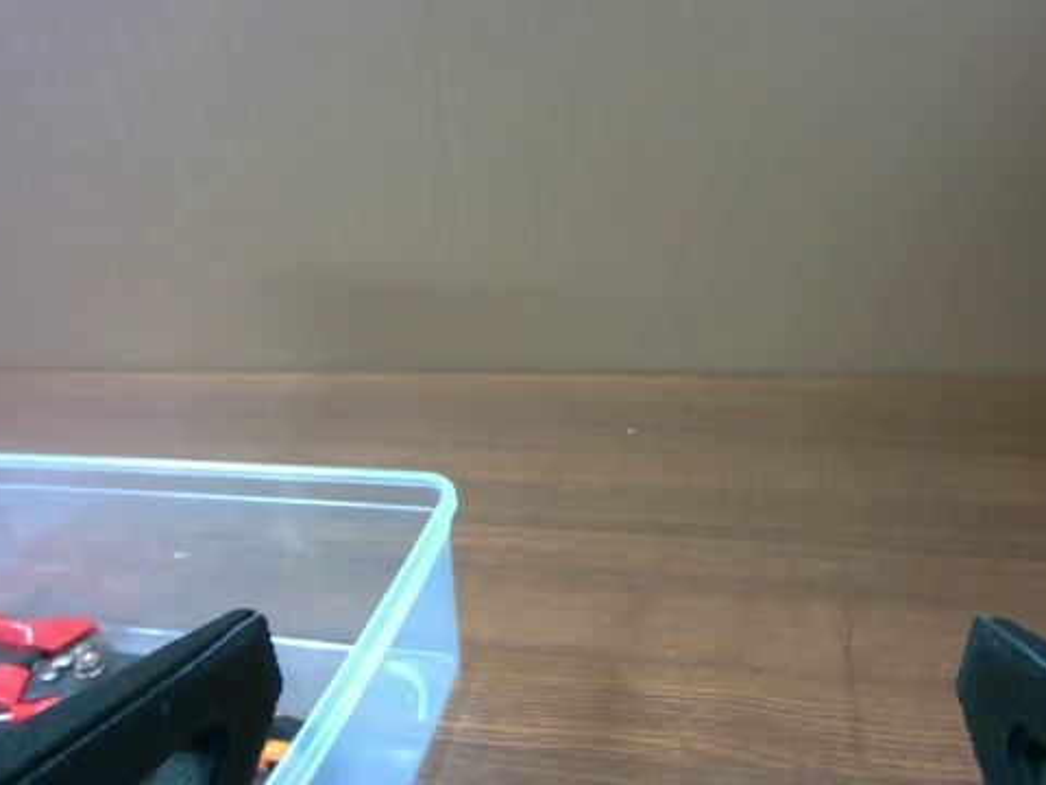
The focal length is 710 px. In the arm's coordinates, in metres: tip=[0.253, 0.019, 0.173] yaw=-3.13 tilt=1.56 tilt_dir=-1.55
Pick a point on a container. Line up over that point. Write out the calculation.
Container: at (136, 544)
Where the gripper would land: below the image
Error right in the image ≈ -0.248 m
Error up in the image ≈ 0.207 m
Image right, in the arm's axes = (cos(yaw), sin(yaw)) = (cos(-3.13), sin(-3.13)) = (-1.000, -0.012)
Image up, in the arm's axes = (-sin(yaw), cos(yaw)) = (0.012, -1.000)
Move = error right × image right + error up × image up = -0.248 × (-1.000, -0.012) + 0.207 × (0.012, -1.000) = (0.250, -0.204) m
Target = tip + move = (0.253, 0.019) + (0.250, -0.204) = (0.503, -0.185) m
Length of the move = √(0.250² + (-0.204)²) = 0.323 m
Lined up already (within 0.02 m)? 0.323 ≥ 0.02, so no
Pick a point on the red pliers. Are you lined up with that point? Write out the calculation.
Red pliers: at (20, 687)
Where the gripper would land: below the image
Error right in the image ≈ -0.281 m
Error up in the image ≈ 0.155 m
Image right, in the arm's axes = (cos(yaw), sin(yaw)) = (cos(-3.13), sin(-3.13)) = (-1.000, -0.012)
Image up, in the arm's axes = (-sin(yaw), cos(yaw)) = (0.012, -1.000)
Move = error right × image right + error up × image up = -0.281 × (-1.000, -0.012) + 0.155 × (0.012, -1.000) = (0.283, -0.152) m
Target = tip + move = (0.253, 0.019) + (0.283, -0.152) = (0.536, -0.133) m
Length of the move = √(0.283² + (-0.152)²) = 0.321 m
Lined up (within 0.02 m)? 0.321 ≥ 0.02, so no
